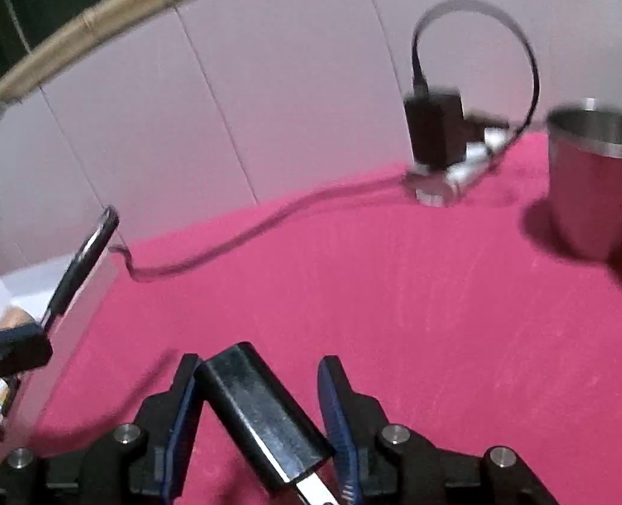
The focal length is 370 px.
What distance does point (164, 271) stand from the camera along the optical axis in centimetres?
37.2

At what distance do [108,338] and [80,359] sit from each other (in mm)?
35

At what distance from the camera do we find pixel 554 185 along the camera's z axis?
0.224 m

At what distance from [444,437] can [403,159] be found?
1.065ft

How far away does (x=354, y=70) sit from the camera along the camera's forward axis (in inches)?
14.02

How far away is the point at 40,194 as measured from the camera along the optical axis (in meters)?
0.404

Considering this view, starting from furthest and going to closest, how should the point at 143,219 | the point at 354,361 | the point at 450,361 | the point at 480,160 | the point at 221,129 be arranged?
the point at 143,219
the point at 221,129
the point at 480,160
the point at 354,361
the point at 450,361

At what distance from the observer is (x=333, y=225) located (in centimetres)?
34.9

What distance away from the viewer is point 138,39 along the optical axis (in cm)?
31.7

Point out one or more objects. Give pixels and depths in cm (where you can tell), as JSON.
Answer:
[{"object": "white box", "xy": [25, 286], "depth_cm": 41.6}, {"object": "black plug adapter", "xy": [264, 423], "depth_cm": 8.9}, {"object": "black charger", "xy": [435, 134], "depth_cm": 29.3}, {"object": "steel mug", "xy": [602, 178]}]

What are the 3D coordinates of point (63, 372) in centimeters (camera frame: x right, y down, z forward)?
(-22.7, 11.1, 27.1)

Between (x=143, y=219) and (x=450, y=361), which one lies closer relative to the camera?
(x=450, y=361)

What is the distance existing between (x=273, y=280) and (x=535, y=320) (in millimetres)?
205

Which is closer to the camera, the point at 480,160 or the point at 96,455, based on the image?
the point at 96,455

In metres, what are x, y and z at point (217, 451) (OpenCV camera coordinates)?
(-0.051, 0.116, 0.187)

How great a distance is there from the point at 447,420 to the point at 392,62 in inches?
13.47

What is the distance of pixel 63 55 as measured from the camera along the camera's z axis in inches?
13.24

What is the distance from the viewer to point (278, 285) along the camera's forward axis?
0.985ft
